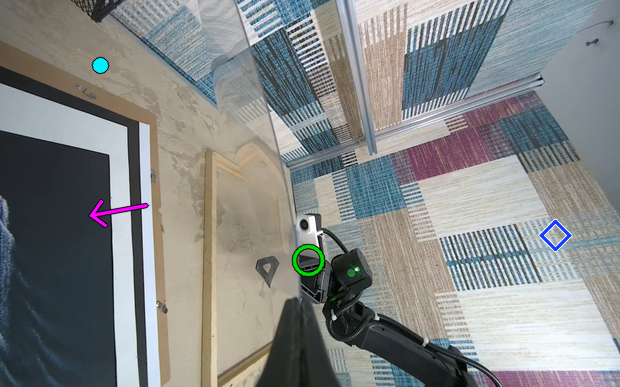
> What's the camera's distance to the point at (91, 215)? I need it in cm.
About 27.5 cm
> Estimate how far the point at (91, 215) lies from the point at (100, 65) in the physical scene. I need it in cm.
About 22.2 cm
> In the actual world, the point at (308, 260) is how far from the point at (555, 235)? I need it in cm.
About 78.4 cm
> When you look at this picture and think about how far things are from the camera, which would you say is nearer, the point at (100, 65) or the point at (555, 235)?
The point at (100, 65)
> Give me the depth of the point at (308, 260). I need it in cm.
About 36.7 cm
